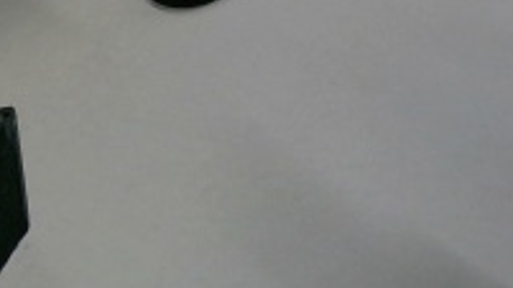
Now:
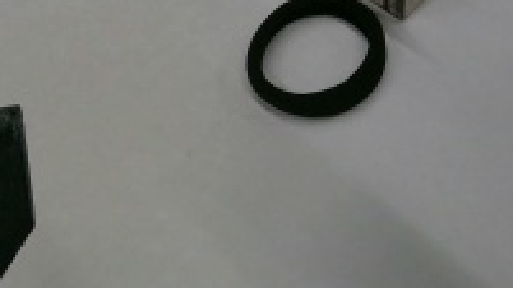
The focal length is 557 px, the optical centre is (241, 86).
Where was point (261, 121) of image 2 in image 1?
[149, 15]
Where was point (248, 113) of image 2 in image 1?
[141, 12]
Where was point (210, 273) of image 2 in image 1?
[105, 111]
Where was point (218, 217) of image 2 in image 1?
[114, 78]
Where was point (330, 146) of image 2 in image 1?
[200, 22]
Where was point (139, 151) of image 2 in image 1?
[60, 49]
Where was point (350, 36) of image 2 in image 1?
out of view
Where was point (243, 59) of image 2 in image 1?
out of view
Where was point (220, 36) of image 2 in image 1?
out of view
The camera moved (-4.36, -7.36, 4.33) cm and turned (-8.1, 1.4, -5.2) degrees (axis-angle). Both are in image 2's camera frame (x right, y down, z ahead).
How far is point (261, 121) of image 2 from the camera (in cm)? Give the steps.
Match in image 1: (149, 15)
Lens distortion: small
Without the rotation = (149, 15) rotated by (8.1, -1.4, 5.2) degrees = (143, -77)
Disparity in y = -77 - 121 = -198 px
Pixels from centre = -77 - 86 = -163 px
Depth = (focal length × move down - pixels from centre × move ahead) / disparity = (557 × (-7.36) - (-163) × 4.33) / (-198) = (-4099.52 - (-705.79)) / (-198) = -3393.73 / (-198) = 17.1 cm
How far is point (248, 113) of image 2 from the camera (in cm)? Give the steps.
Match in image 1: (141, 12)
Lens distortion: small
Without the rotation = (141, 12) rotated by (8.1, -1.4, 5.2) degrees = (135, -81)
Disparity in y = -81 - 113 = -194 px
Pixels from centre = -81 - 86 = -167 px
Depth = (focal length × move down - pixels from centre × move ahead) / disparity = (557 × (-7.36) - (-167) × 4.33) / (-194) = (-4099.52 - (-723.11)) / (-194) = -3376.41 / (-194) = 17.4 cm
